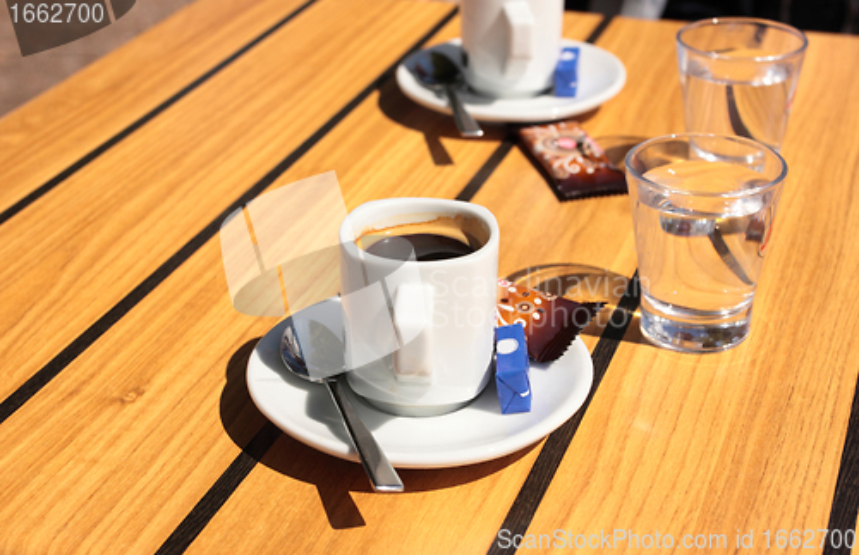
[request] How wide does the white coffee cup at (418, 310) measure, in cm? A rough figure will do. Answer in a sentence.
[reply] The estimated width of the white coffee cup at (418, 310) is 5 centimeters.
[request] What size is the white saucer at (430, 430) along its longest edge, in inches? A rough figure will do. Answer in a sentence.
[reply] The physical length of the white saucer at (430, 430) comes to roughly 4 inches.
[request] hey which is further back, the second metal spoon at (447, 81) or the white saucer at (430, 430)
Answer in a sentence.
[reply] Between the white saucer at (430, 430) and the second metal spoon at (447, 81), the one that lies farther from the camera is the second metal spoon.
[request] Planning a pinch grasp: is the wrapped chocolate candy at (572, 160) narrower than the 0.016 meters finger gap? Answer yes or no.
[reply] No.
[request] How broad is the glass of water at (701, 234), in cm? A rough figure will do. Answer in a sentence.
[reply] To fit around the glass of water at (701, 234), the fingers should spread 5 centimeters.
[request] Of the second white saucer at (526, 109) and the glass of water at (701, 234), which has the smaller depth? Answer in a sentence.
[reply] Depth-wise, of the second white saucer at (526, 109) and the glass of water at (701, 234), the nearer is the glass of water.
